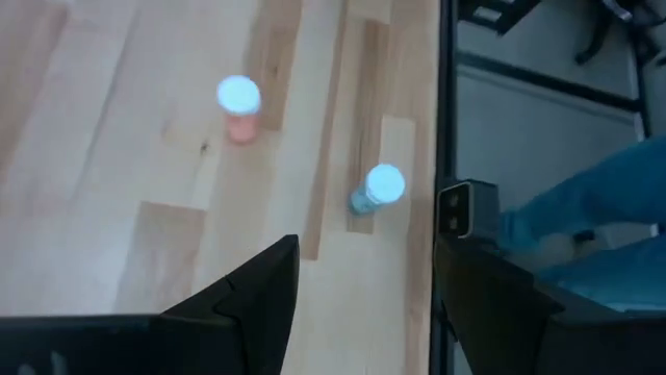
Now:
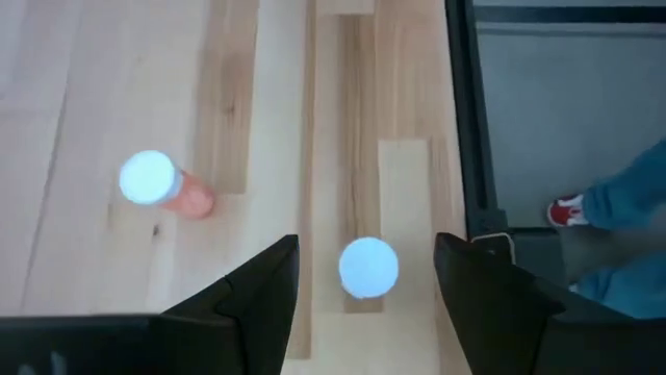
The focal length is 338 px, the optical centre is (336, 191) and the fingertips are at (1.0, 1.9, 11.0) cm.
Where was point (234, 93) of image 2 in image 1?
[278, 59]
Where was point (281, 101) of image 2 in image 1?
[314, 72]
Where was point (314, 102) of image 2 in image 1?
[339, 78]
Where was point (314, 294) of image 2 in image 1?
[325, 212]
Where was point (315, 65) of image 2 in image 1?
[343, 52]
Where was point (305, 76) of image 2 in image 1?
[334, 58]
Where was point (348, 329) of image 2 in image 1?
[347, 246]
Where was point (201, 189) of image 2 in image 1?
[251, 120]
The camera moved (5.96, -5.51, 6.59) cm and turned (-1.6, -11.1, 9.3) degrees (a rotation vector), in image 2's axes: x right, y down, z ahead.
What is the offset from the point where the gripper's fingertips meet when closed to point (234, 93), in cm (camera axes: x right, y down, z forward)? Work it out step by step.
Same point in image 1: (278, 59)
Lens distortion: small
Without the rotation = (278, 59) rotated by (1.6, 11.1, -9.3) degrees = (322, 57)
Shift in x = 322 - 234 = 88 px
Pixels from centre = 322 - 336 = -14 px
Depth = (focal length × move right - pixels from centre × move ahead) / shift = (338 × 5.96 - (-14) × 6.59) / 88 = (2014.48 - (-92.26)) / 88 = 2106.74 / 88 = 23.9 cm
Right of the camera = (x - centre x) × depth / focal length = (234 - 336) × 23.9 / 338 = -7.2 cm
Down from the camera = (y - centre y) × depth / focal length = (93 - 191) × 23.9 / 338 = -6.9 cm
From the fingertips = (right, down, depth) - fingertips = (-7.2, -6.9, 23.9) - (1.0, 1.9, 11.0) = (-8.2, -8.8, 12.9) cm
Between the fingers? no
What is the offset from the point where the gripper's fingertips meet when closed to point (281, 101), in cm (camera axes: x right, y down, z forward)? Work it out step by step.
Same point in image 1: (314, 72)
Lens distortion: small
Without the rotation = (314, 72) rotated by (1.6, 11.1, -9.3) degrees = (360, 61)
Shift in x = 360 - 281 = 79 px
Pixels from centre = 360 - 336 = 24 px
Depth = (focal length × move right - pixels from centre × move ahead) / shift = (338 × 5.96 - 24 × 6.59) / 79 = (2014.48 - 158.16) / 79 = 1856.32 / 79 = 23.5 cm
Right of the camera = (x - centre x) × depth / focal length = (281 - 336) × 23.5 / 338 = -3.8 cm
Down from the camera = (y - centre y) × depth / focal length = (101 - 191) × 23.5 / 338 = -6.3 cm
From the fingertips = (right, down, depth) - fingertips = (-3.8, -6.3, 23.5) - (1.0, 1.9, 11.0) = (-4.8, -8.2, 12.5) cm
Between the fingers? no
